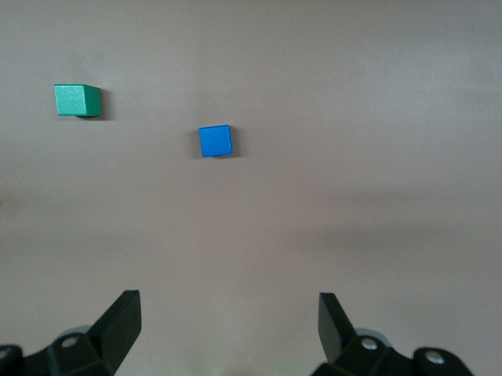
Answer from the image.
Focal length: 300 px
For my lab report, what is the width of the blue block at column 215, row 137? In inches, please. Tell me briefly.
I'd estimate 2.0 in.
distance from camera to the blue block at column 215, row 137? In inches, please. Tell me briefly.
Roughly 20.0 in from the viewpoint.
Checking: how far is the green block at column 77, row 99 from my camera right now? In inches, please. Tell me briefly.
Somewhere near 19.3 in.
